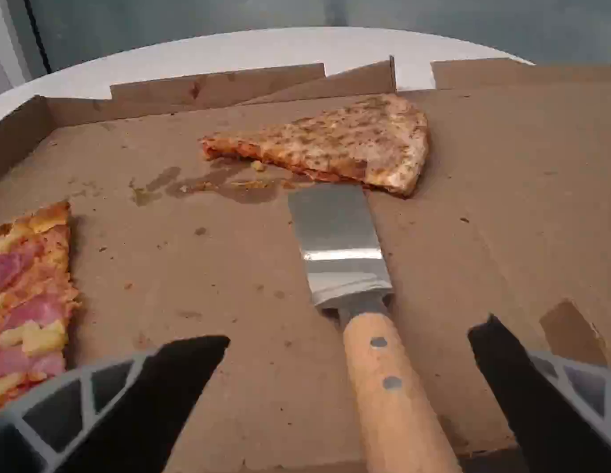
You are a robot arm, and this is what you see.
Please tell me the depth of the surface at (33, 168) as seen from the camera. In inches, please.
~16.6 inches
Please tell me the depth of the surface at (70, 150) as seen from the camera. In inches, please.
~17.6 inches
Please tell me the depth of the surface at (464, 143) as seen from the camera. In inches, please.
~14.2 inches
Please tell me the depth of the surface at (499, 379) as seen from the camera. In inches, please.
~3.7 inches
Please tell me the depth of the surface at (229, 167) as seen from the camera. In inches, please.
~14.5 inches
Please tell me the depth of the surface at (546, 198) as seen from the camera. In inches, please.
~11.2 inches
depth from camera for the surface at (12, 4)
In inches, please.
~43.5 inches
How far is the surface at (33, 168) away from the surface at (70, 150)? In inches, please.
~1.7 inches
